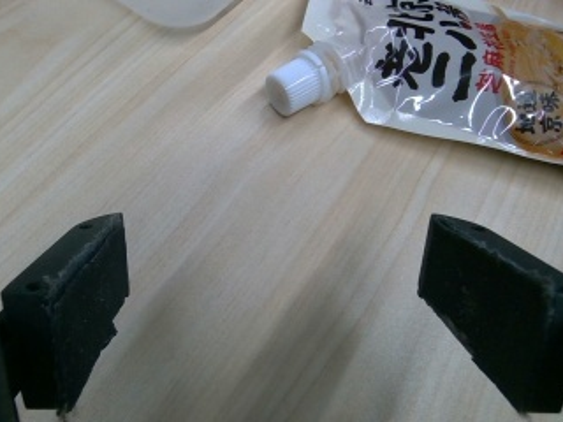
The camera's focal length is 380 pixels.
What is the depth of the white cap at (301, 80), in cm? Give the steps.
Real size ≈ 2.3 cm
Edge pixels: (269, 93), (326, 71)
Size in pixels = √((326 - 269)² + (93 - 71)²) = 61 px
Distance = focal length × real size / size in pixels = 380 × 2.3 / 61 = 14.3 cm
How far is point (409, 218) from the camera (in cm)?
13.8
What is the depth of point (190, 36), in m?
0.166
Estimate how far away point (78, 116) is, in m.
0.146
